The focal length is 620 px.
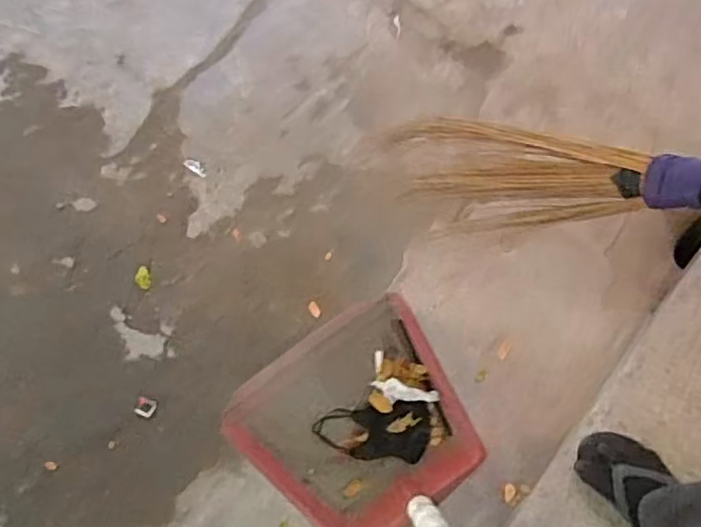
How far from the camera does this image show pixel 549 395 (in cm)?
111.2

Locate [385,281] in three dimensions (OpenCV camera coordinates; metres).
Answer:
(0.064, 0.032, 1.153)

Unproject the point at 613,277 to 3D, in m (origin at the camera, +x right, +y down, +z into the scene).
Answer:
(0.504, 0.028, 1.196)

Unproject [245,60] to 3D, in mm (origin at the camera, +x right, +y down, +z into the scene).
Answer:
(-221, -427, 1315)

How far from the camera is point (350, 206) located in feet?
3.968

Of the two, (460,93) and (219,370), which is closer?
(219,370)

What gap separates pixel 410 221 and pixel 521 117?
0.344 metres

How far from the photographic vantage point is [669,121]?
1301 mm

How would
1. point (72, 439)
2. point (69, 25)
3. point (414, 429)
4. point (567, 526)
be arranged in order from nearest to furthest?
point (414, 429)
point (567, 526)
point (72, 439)
point (69, 25)

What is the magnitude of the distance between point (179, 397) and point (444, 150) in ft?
2.067

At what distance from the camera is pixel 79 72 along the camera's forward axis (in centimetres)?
132.2

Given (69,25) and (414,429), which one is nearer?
(414,429)

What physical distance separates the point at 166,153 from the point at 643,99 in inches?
38.94

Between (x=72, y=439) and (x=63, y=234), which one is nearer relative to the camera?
(x=72, y=439)

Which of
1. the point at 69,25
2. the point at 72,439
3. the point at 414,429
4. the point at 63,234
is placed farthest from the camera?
the point at 69,25

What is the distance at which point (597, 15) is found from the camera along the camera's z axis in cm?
133.9

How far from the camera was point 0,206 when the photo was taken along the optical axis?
4.047 feet

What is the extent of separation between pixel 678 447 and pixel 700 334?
0.202 m

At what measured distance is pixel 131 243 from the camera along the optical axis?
119.3 centimetres

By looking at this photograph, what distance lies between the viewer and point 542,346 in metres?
1.146

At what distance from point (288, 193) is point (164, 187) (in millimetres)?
244

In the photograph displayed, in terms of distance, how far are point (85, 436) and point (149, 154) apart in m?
0.547

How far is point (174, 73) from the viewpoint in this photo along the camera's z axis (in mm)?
1332
